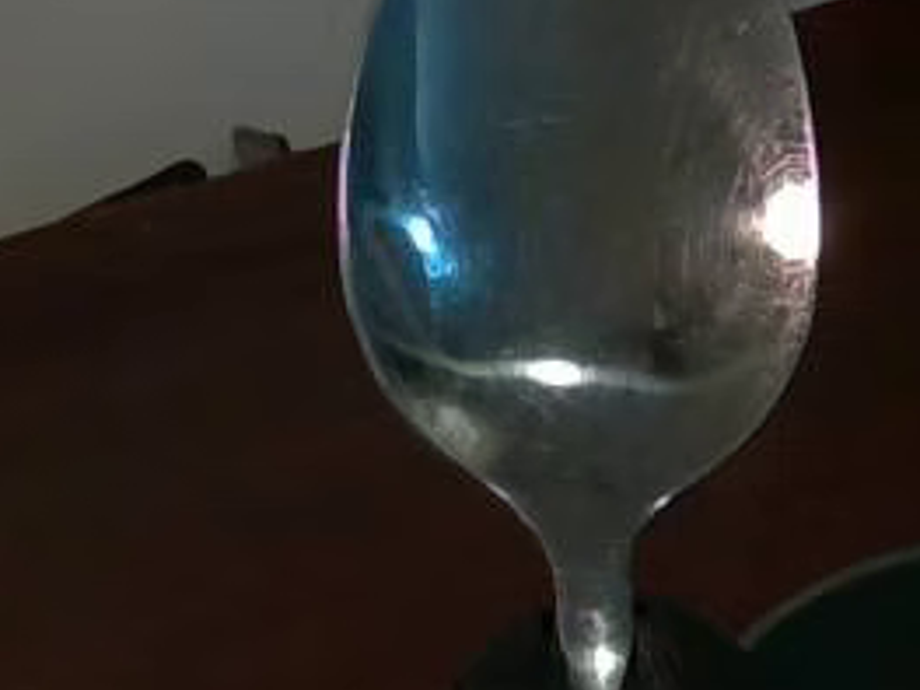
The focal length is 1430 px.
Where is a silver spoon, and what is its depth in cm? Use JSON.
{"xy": [578, 138], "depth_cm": 12.4}
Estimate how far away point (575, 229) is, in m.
0.122
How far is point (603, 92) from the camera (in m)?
0.124
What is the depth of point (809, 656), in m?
0.225
